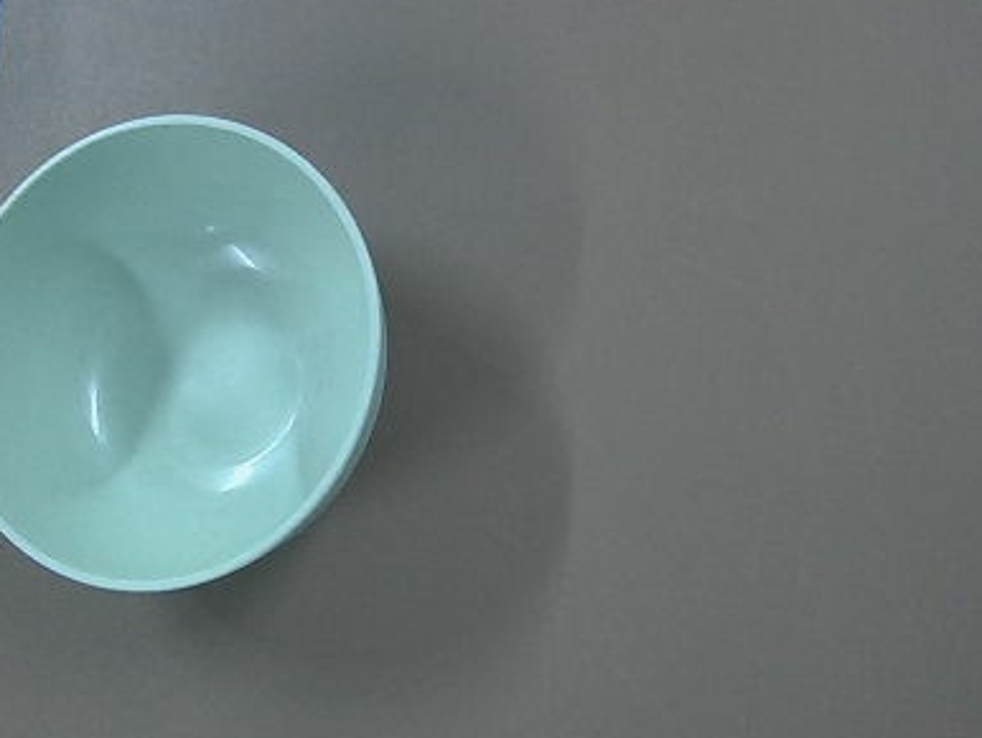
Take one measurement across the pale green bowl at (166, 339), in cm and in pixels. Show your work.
Physical size ≈ 13.4 cm
Edges: (162, 118), (162, 589)
Size in the image = 589 − 118 = 471 px
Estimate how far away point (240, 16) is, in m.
0.403
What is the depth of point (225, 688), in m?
0.367
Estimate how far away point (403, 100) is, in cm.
38.1
